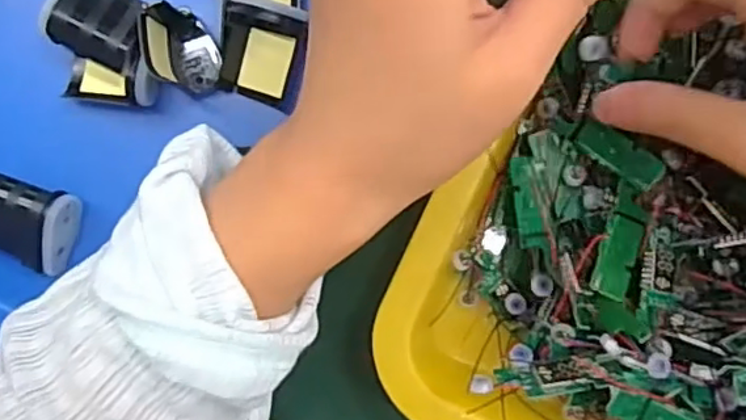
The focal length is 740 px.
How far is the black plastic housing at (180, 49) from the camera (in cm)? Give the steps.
Edges: (185, 10), (185, 93)
Actual size ≈ 3.5 cm
Apparent size = 93 - 10 = 83 px
Depth = focal length * actual size / apparent size = 740 * 3.5 / 83 = 31.2 cm
